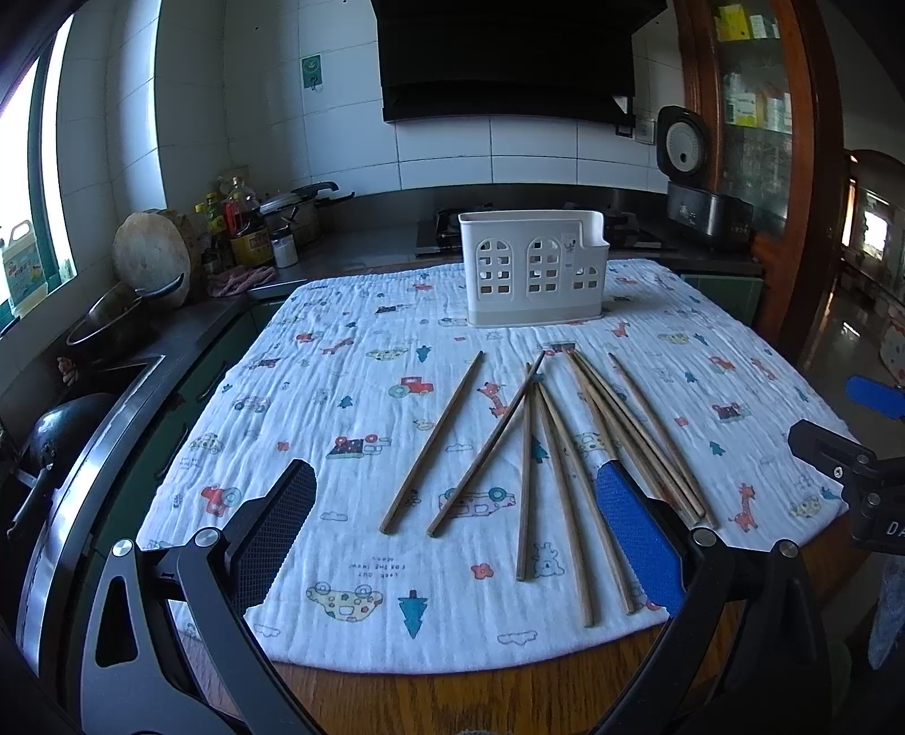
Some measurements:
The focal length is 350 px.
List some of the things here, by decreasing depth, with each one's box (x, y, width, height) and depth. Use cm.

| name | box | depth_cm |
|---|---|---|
| black gas stove | [416, 204, 254, 53] | 94.5 |
| pink rag | [207, 266, 68, 31] | 73.6 |
| white plastic basket | [459, 210, 150, 116] | 41.4 |
| white patterned cloth | [138, 260, 712, 414] | 36.9 |
| wooden chopstick | [567, 352, 52, 107] | 28.0 |
| wooden chopstick | [570, 354, 130, 172] | 26.2 |
| wooden chopstick | [576, 353, 129, 166] | 24.4 |
| wooden chopstick | [537, 395, 57, 232] | 19.6 |
| wooden chopstick | [537, 383, 102, 231] | 17.8 |

